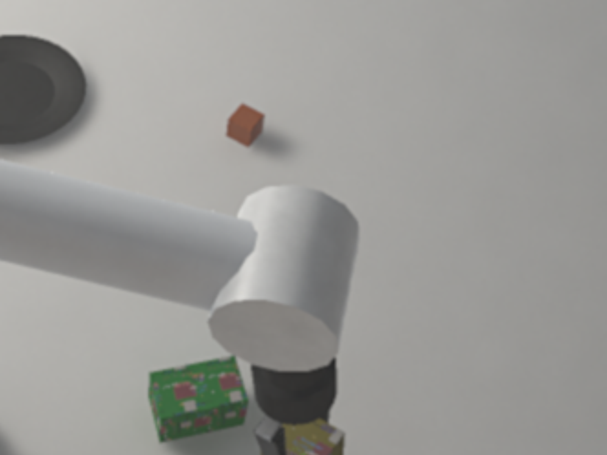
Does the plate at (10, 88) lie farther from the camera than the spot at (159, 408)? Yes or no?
Yes.
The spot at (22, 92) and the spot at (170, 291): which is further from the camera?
The spot at (22, 92).
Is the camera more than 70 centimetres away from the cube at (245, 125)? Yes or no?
Yes.
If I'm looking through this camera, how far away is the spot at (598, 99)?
184 centimetres.
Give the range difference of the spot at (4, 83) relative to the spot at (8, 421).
36 centimetres.
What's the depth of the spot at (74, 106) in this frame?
164 centimetres.
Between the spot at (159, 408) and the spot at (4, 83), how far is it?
72 centimetres.
